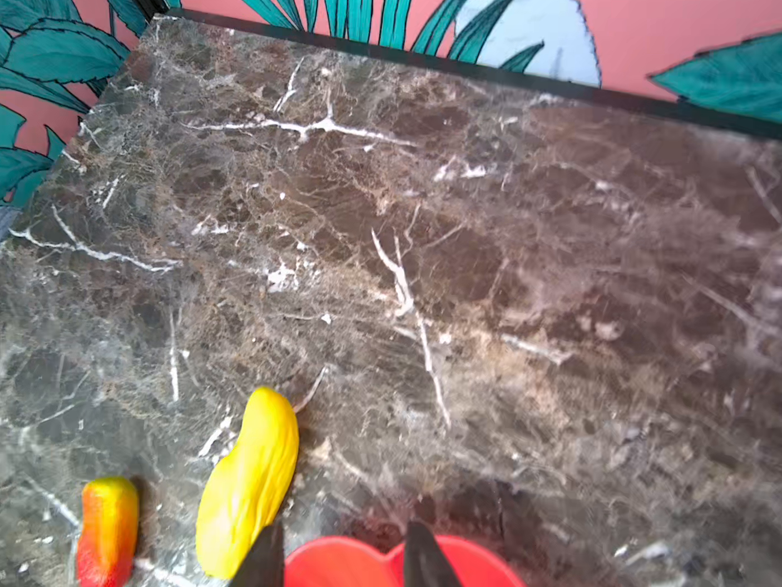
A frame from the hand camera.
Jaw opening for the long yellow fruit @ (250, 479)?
5.5 cm
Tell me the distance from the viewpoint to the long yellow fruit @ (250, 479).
26.7 cm
